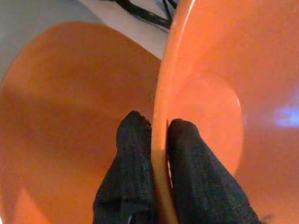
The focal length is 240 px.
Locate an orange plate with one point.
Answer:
(68, 153)

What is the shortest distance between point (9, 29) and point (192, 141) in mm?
155

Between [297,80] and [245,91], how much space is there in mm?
35

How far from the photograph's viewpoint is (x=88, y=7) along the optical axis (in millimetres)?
246

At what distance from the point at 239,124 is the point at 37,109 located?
0.133m

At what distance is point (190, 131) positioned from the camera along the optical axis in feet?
0.252

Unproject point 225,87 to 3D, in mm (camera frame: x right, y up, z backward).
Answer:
(49, 16, -156)

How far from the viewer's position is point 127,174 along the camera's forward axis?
0.063 m

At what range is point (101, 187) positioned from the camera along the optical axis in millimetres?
64

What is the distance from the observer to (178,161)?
0.069m

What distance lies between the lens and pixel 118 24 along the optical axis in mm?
265

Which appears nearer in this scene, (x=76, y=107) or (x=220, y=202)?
(x=220, y=202)

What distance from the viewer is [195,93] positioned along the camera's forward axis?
138 millimetres

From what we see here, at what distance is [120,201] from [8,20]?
6.54 inches

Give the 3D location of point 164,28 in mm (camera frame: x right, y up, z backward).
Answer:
(21, 118, -336)

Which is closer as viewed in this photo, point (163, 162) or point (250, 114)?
point (163, 162)

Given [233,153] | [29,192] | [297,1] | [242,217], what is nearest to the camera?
[242,217]

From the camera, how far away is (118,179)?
2.48 inches
